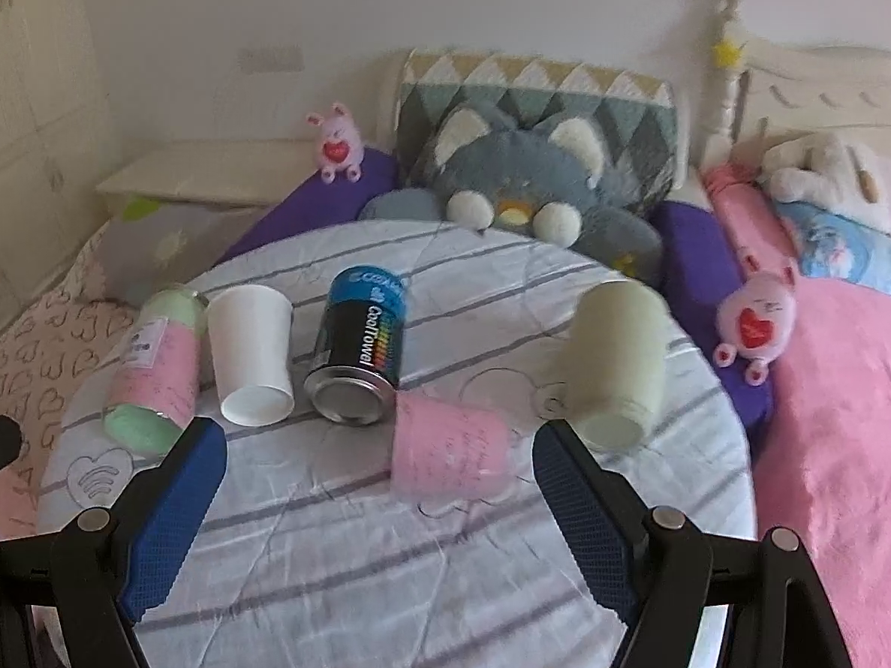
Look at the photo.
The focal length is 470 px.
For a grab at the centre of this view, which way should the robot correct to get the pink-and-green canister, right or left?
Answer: left
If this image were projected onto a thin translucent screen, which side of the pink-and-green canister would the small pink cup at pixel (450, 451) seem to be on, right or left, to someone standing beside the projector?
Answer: right
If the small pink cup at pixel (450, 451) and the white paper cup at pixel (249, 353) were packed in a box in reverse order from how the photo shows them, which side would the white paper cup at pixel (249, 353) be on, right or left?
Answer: right
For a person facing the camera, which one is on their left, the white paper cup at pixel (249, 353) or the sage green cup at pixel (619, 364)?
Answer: the sage green cup
